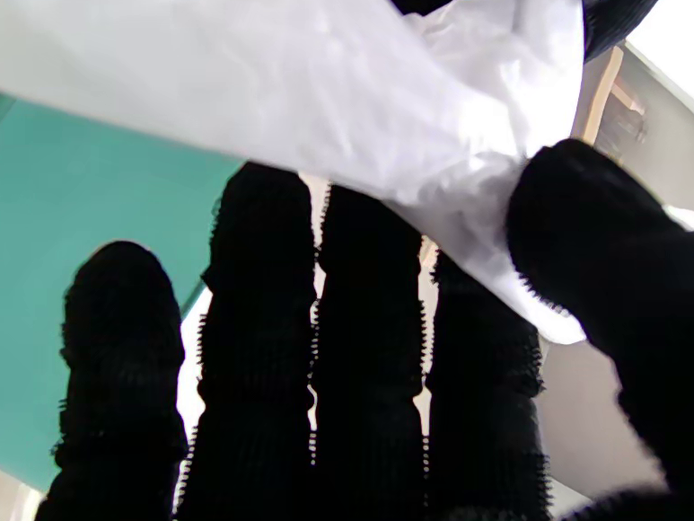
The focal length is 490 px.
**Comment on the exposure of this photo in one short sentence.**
The contrast is harsh, with the black fingers nearly lost in shadow and some bright areas washed out to white.

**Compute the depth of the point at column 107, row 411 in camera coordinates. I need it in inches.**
about 3.7 in

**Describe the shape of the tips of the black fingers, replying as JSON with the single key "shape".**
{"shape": "rounded"}

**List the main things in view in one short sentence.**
In view are black ribbed fingers, a wrinkled white sheet-like material, a flat green surface and a blurry greyish background.

